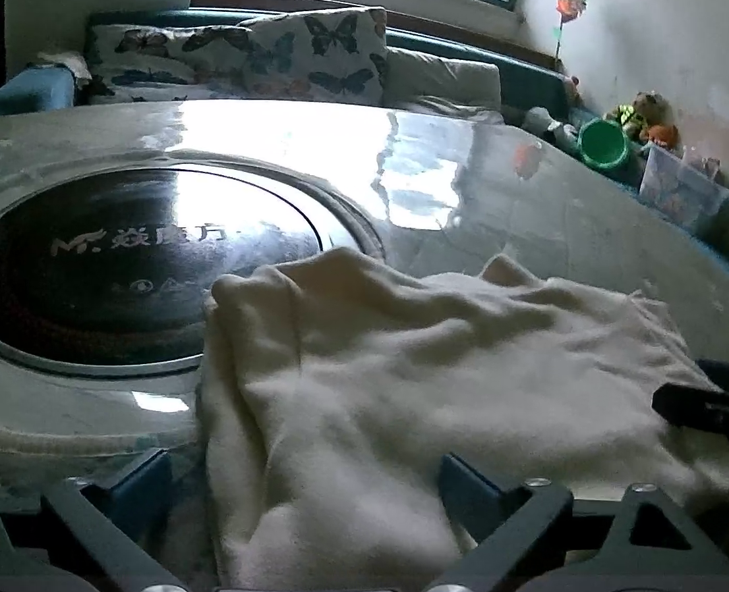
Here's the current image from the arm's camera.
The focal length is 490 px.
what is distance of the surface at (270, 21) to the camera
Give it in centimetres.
162.5 cm.
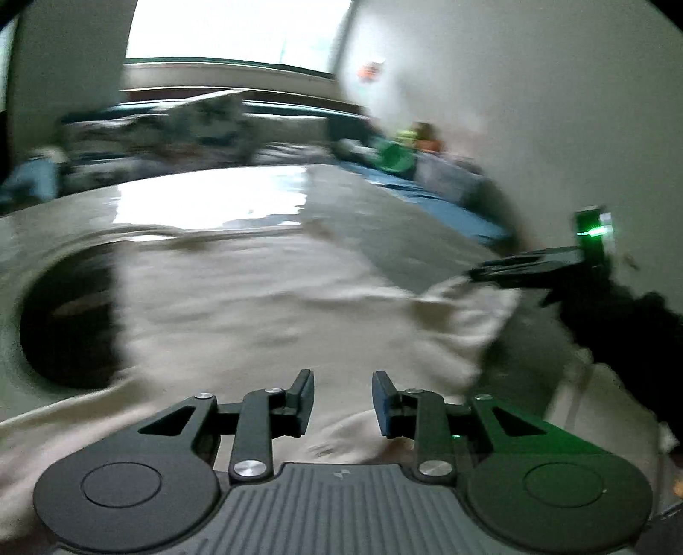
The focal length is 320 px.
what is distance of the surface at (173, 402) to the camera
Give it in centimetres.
18.5 cm.
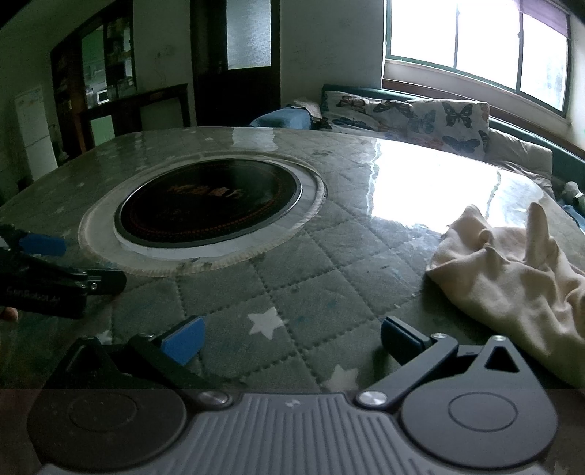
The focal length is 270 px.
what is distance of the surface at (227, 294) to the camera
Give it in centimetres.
19.0 cm.
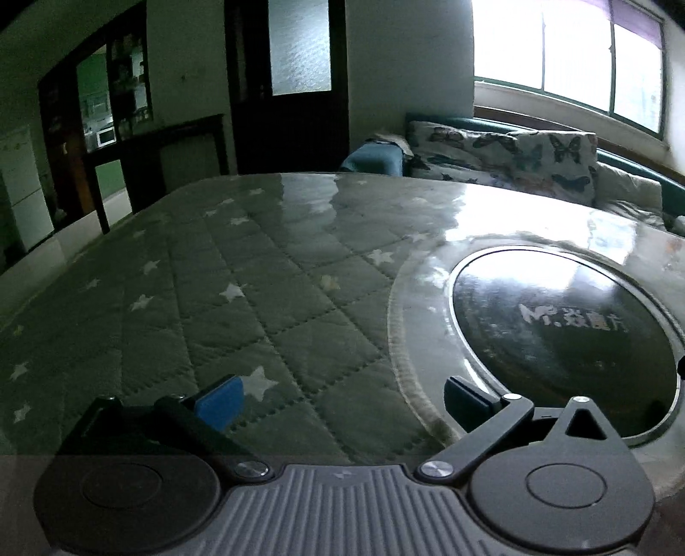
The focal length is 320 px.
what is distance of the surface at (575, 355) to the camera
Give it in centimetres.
18.0 cm.
